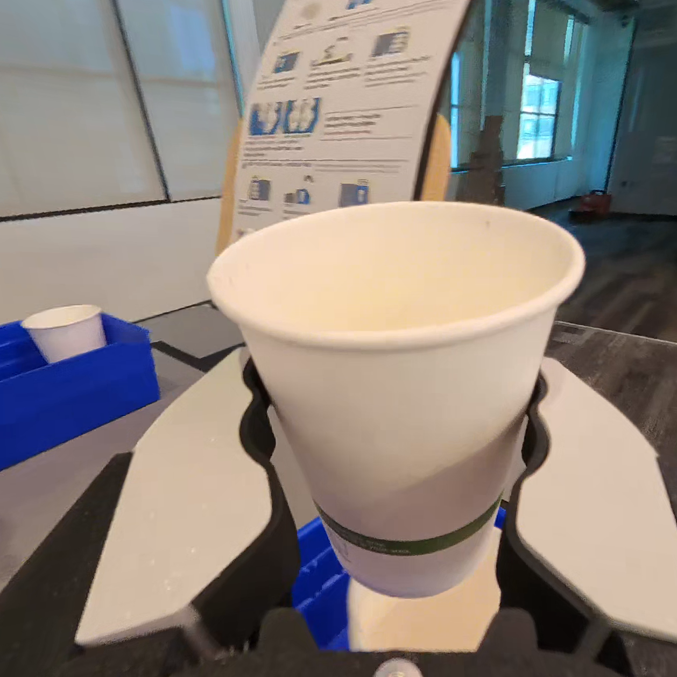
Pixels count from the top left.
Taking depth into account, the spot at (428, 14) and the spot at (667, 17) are 6.61 m apart.
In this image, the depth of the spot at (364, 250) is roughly 0.15 m.
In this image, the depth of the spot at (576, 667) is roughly 0.04 m.
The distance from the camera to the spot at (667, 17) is 4.82 m.
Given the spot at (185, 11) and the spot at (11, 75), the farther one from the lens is the spot at (185, 11).
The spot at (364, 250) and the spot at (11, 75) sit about 3.28 m from each other.
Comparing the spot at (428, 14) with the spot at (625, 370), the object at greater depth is the spot at (625, 370).
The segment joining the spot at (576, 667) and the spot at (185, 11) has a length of 3.90 m.
